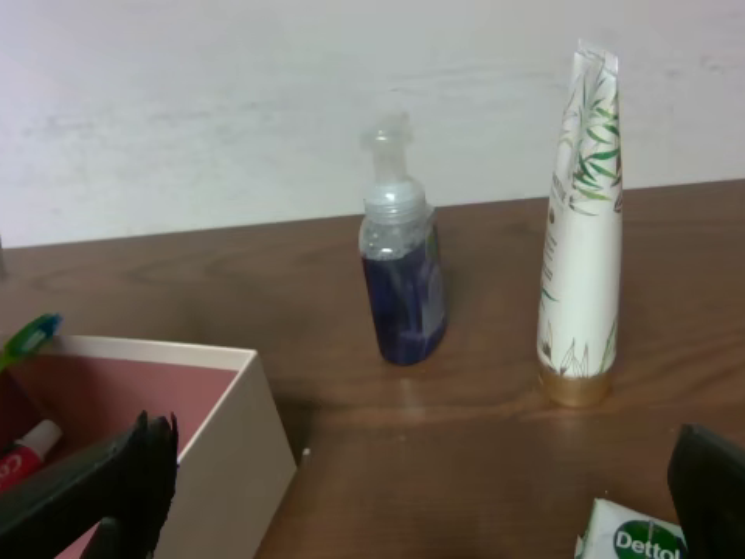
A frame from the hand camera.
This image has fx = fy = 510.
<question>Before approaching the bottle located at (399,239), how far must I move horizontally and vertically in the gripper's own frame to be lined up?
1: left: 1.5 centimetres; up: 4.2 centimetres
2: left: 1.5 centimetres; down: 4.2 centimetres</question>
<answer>2</answer>
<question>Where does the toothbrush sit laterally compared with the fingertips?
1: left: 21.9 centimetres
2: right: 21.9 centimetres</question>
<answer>1</answer>
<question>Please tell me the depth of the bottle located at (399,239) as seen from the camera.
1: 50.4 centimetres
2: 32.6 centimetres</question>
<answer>2</answer>
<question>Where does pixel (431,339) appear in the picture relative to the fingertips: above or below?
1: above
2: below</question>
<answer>1</answer>
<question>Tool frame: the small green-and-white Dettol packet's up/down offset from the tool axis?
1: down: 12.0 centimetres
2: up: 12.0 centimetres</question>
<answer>1</answer>
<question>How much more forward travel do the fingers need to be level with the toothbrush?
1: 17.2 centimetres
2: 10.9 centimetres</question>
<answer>1</answer>
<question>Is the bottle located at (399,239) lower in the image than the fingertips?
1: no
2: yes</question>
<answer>1</answer>
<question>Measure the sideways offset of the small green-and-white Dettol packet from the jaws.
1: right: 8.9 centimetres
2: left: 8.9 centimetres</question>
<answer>1</answer>
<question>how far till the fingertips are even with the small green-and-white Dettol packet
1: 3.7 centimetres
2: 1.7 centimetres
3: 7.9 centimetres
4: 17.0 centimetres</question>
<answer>3</answer>
